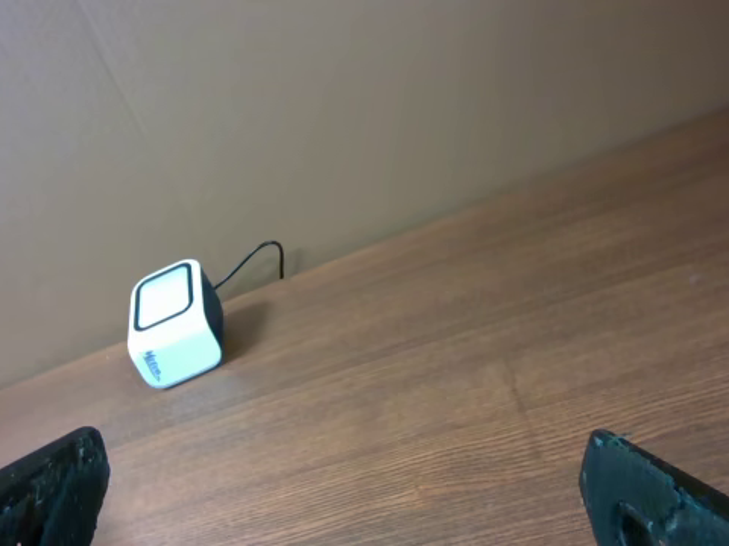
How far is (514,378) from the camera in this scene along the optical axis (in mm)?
347

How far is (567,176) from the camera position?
0.591m

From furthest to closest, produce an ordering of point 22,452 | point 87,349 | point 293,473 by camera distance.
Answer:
point 87,349 > point 22,452 > point 293,473

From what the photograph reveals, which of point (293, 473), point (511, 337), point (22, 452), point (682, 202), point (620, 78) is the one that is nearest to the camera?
point (293, 473)

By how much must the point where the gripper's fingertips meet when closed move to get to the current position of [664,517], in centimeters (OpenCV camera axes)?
(4.8, 0.1, -2.2)

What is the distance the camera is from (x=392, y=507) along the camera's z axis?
294 mm

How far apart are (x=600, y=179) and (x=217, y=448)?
47.7 centimetres

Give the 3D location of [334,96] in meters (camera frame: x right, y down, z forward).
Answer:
(-0.035, -0.205, 0.568)

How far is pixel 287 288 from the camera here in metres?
0.621

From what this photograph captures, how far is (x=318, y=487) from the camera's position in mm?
328

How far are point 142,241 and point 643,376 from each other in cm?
57.4

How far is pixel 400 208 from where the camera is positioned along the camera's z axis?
2.073 ft

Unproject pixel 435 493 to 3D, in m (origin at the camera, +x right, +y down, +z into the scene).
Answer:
(0.041, 0.130, 0.292)

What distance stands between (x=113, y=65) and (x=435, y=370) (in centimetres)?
48.4

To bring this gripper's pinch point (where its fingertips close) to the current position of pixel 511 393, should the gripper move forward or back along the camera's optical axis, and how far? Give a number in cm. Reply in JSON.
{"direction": "forward", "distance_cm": 24.2}

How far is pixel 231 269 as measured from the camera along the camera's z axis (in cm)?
65.5

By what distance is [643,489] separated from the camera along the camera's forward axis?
0.077 m

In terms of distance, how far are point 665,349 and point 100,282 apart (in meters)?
0.644

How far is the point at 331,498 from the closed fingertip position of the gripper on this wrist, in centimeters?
24.8

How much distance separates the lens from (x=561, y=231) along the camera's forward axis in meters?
0.490

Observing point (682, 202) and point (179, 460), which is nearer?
point (179, 460)

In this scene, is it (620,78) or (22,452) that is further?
(620,78)

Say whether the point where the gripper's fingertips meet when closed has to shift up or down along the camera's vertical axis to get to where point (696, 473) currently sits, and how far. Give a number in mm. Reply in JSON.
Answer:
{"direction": "down", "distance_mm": 65}

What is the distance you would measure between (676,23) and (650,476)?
642 mm

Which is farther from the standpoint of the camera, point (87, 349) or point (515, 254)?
point (87, 349)

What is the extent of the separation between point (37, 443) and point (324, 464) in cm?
38.3

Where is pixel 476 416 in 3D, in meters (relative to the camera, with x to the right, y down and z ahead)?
(0.074, 0.095, 0.331)
